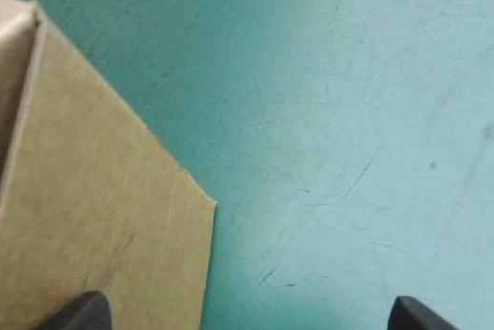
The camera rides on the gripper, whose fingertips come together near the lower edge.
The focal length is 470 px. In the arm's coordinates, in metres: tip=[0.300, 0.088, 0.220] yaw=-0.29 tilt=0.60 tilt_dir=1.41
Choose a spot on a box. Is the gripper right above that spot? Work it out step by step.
Box: at (84, 227)
Where the gripper would land: (265, 320)
Error right in the image ≈ -0.043 m
Error up in the image ≈ 0.024 m
Image right, in the arm's axes = (cos(yaw), sin(yaw)) = (cos(-0.29), sin(-0.29)) = (0.958, -0.286)
Image up, in the arm's axes = (-sin(yaw), cos(yaw)) = (0.286, 0.958)
Move = error right × image right + error up × image up = -0.043 × (0.958, -0.286) + 0.024 × (0.286, 0.958) = (-0.034, 0.035) m
Target = tip + move = (0.300, 0.088) + (-0.034, 0.035) = (0.266, 0.123) m
Distance to move = √((-0.034)² + 0.035²) = 0.049 m
Lined up (within 0.02 m)? 0.049 ≥ 0.02, so no
